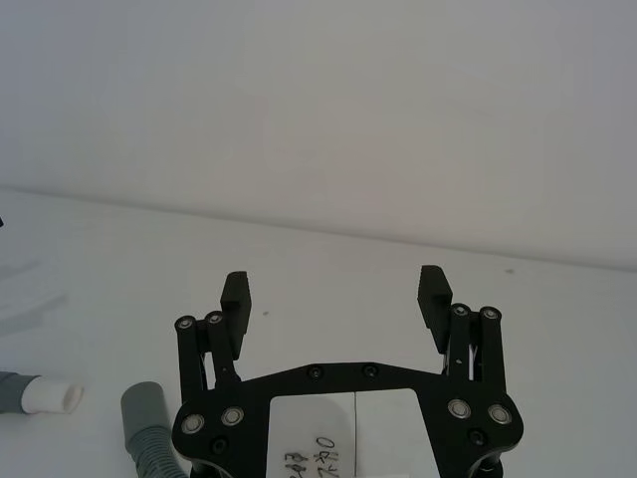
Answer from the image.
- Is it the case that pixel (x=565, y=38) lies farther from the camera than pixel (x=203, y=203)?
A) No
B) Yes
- A
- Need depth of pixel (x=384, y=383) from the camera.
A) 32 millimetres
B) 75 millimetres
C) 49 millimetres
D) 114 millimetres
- D
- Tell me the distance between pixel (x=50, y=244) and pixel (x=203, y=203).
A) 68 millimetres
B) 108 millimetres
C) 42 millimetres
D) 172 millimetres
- D
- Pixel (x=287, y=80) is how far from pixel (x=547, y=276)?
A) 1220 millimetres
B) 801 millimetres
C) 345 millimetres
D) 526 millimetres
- C
